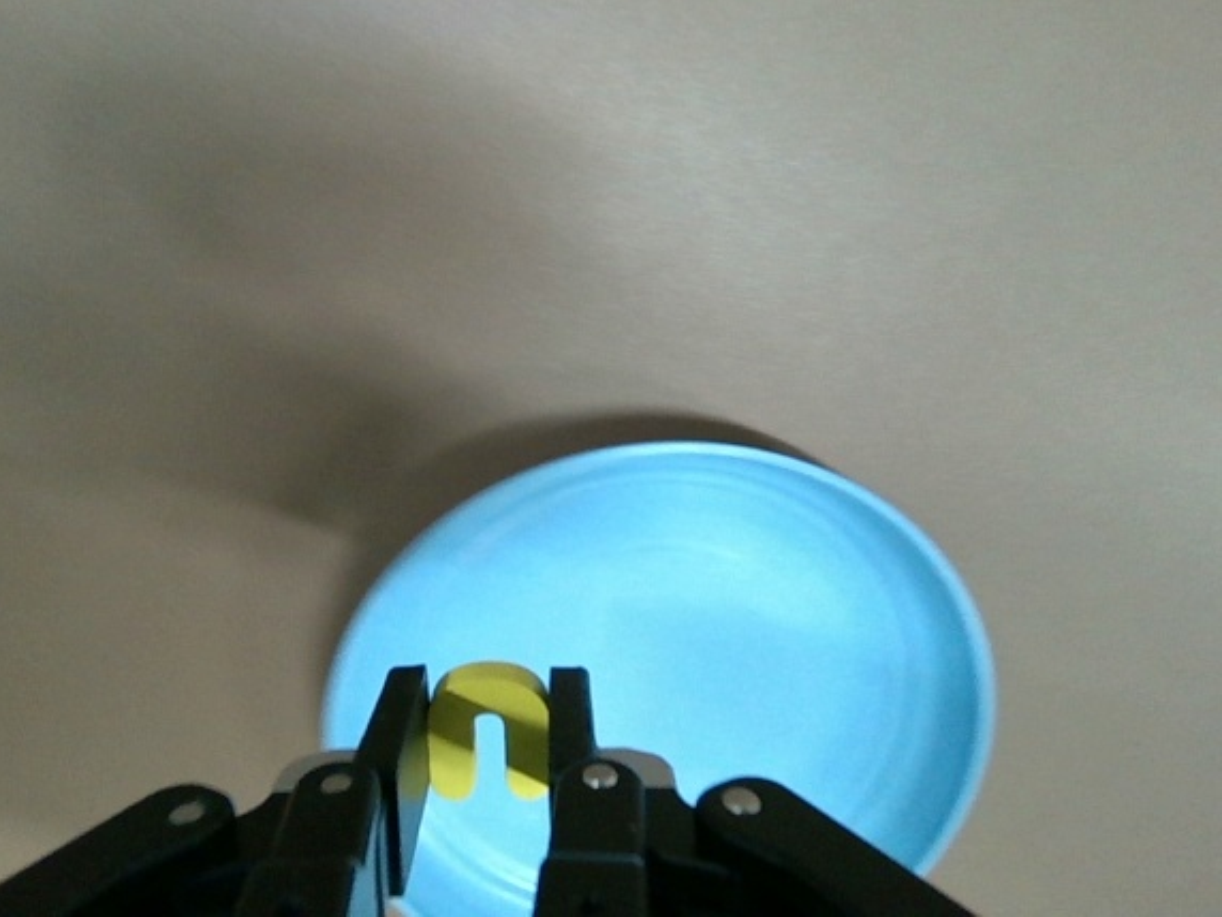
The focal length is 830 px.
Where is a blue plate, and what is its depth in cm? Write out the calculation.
Location: (768, 627)
Edges: (392, 566), (994, 693)
Size in the image = sqrt((994 - 392)^2 + (693 - 566)^2) = 615 px
Real size: about 17.7 cm
Depth = focal length * real size / size in the image = 830 * 17.7 / 615 = 23.9 cm
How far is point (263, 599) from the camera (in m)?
0.248
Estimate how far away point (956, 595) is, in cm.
23.0
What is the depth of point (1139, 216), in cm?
22.4
